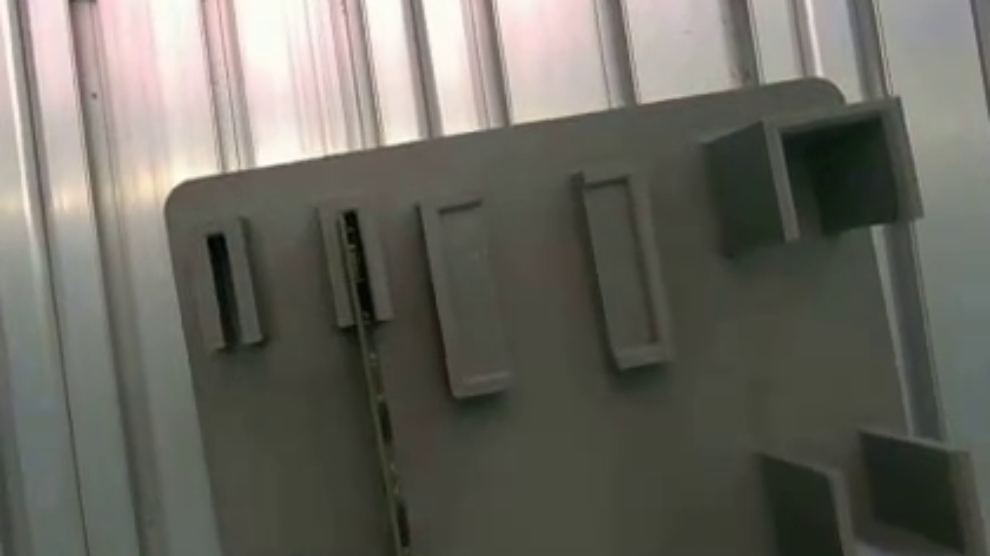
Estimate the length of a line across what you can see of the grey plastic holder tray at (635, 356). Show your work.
Physical span ≈ 20.4 cm
Edge pixels: (215, 493), (897, 383)
Apparent span = √((897 - 215)² + (493 - 383)²) = 691 px
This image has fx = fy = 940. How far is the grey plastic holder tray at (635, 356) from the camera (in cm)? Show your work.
Depth = focal length × physical span / apparent span = 940 × 20.4 / 691 = 27.8 cm
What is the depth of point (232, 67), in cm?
28.7
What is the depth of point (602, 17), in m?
0.290
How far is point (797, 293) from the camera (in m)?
0.276
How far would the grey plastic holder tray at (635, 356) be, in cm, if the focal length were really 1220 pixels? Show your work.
Depth = focal length × physical span / apparent span = 1220 × 20.4 / 691 = 36.0 cm
